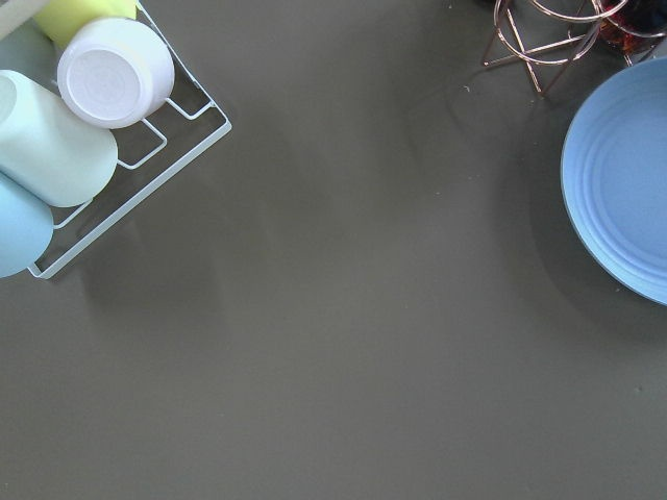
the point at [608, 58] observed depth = 455 millimetres
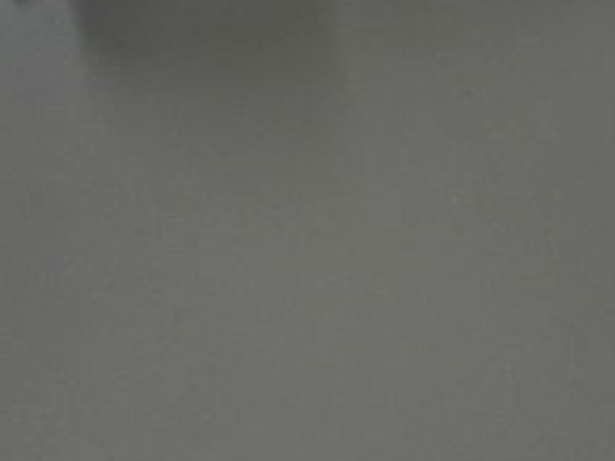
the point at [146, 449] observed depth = 462 millimetres
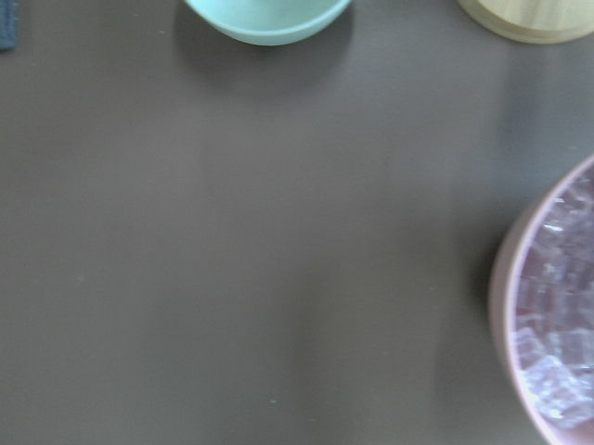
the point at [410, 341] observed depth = 312 millimetres
